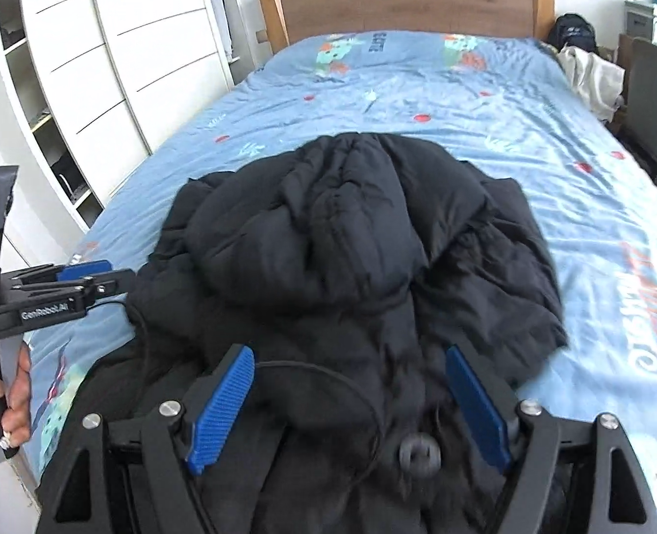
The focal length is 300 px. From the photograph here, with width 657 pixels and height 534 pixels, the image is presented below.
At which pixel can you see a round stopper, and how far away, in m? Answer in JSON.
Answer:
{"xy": [419, 455], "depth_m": 0.173}

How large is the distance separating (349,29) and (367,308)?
5.441ft

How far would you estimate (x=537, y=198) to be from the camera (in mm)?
391

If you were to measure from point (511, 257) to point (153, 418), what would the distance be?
284 millimetres

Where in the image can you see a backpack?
(572,35)

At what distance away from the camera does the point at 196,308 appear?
0.897 ft

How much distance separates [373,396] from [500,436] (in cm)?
14.6

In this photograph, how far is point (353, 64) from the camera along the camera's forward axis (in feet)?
3.42

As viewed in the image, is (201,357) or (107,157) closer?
(201,357)

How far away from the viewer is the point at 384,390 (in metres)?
0.20

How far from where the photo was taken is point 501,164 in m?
0.46

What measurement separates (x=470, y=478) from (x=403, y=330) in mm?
126

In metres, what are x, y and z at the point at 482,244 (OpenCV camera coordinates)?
(0.141, -0.021, 0.251)

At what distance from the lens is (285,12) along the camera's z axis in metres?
1.26

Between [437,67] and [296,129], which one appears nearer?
[296,129]

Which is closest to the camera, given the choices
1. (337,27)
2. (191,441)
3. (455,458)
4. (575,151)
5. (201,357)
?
(191,441)

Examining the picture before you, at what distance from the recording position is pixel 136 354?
29.9 cm

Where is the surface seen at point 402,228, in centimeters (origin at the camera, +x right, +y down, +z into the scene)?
(5.2, -2.7, 20.8)

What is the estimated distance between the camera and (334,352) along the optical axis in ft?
0.70
